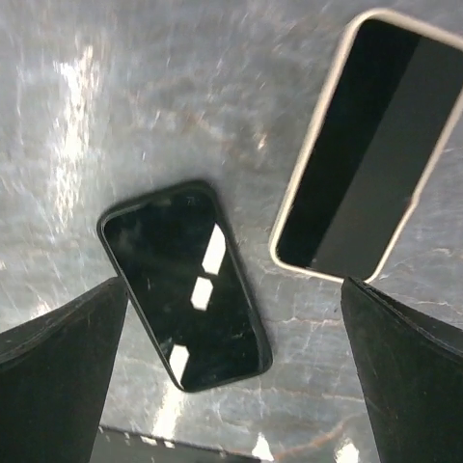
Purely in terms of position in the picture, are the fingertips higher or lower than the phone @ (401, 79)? The fingertips are lower in the picture.
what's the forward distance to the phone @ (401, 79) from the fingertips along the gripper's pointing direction 4.4 in ahead.
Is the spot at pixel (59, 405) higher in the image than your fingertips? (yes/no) No.
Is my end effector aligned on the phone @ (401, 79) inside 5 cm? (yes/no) No
